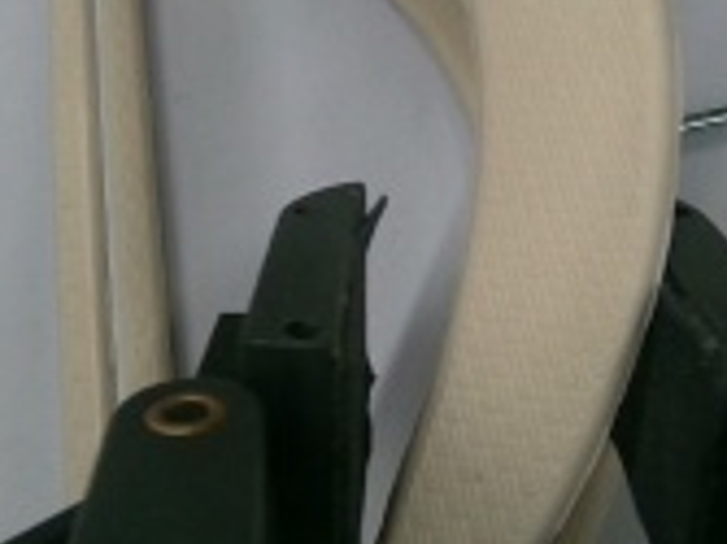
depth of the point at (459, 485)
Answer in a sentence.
The depth of the point at (459, 485) is 8.5 cm.
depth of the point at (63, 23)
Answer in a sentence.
The depth of the point at (63, 23) is 14.6 cm.
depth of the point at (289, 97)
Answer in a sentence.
The depth of the point at (289, 97) is 13.7 cm.
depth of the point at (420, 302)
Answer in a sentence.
The depth of the point at (420, 302) is 12.3 cm.
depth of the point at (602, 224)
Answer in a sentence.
The depth of the point at (602, 224) is 7.7 cm.
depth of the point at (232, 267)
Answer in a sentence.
The depth of the point at (232, 267) is 13.0 cm.
